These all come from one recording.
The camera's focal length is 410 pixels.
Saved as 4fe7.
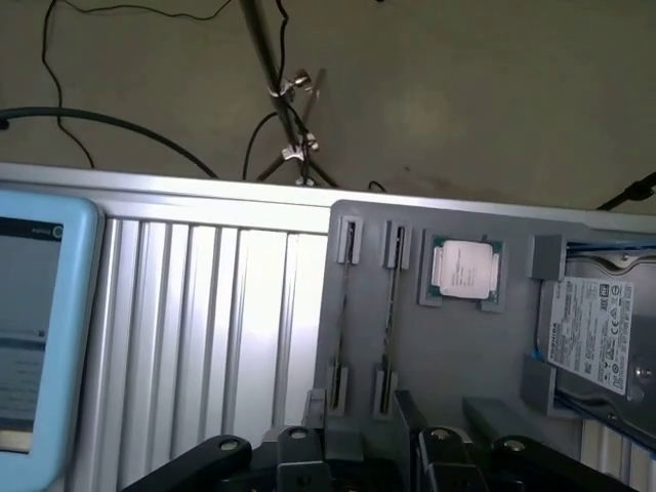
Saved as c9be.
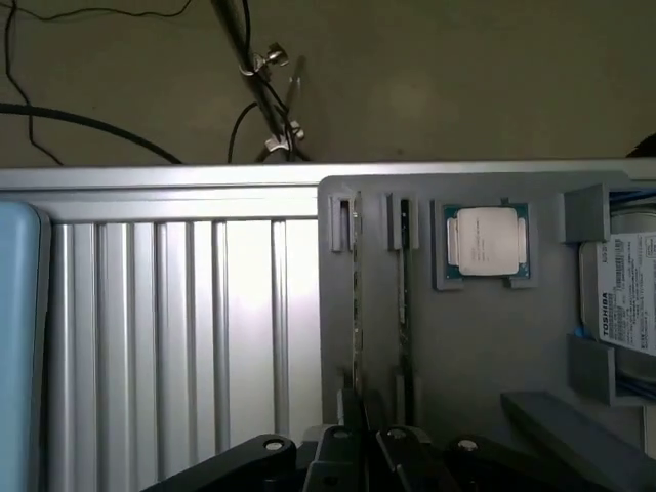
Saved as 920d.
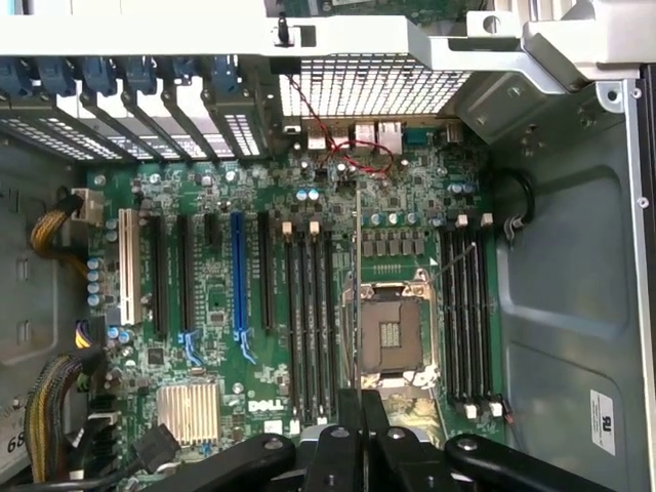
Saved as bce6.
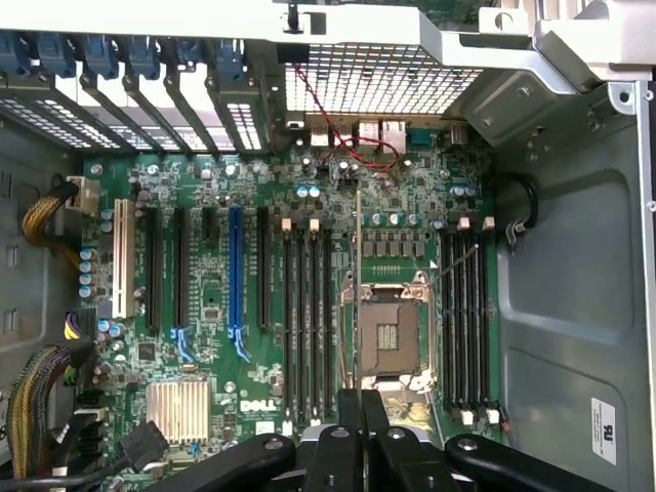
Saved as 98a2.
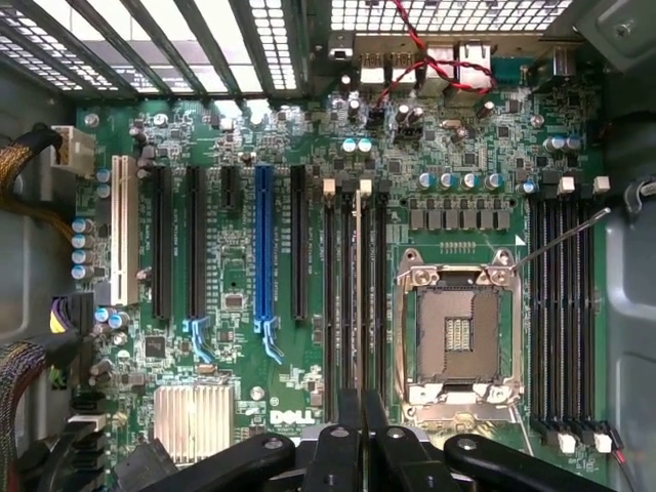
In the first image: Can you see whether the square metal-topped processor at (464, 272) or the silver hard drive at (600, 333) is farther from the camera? square metal-topped processor
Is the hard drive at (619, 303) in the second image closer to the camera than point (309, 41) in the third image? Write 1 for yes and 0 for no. 0
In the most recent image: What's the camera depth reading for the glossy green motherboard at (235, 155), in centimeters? 24.5
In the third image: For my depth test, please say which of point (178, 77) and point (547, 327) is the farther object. point (547, 327)
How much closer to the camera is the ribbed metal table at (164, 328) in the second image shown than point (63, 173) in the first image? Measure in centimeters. 4.9
